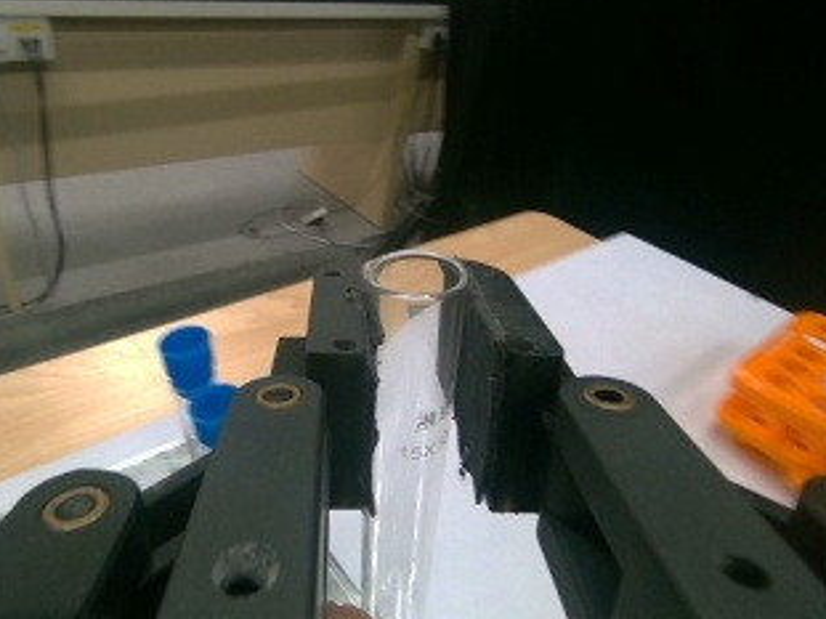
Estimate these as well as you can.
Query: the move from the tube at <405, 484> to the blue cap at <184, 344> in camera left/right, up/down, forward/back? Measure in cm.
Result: left by 6.0 cm; up by 1.7 cm; forward by 8.1 cm
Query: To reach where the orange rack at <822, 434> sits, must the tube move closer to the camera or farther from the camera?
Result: farther
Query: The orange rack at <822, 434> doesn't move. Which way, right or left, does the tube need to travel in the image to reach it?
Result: right
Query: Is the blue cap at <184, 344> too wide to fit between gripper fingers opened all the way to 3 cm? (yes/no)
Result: no
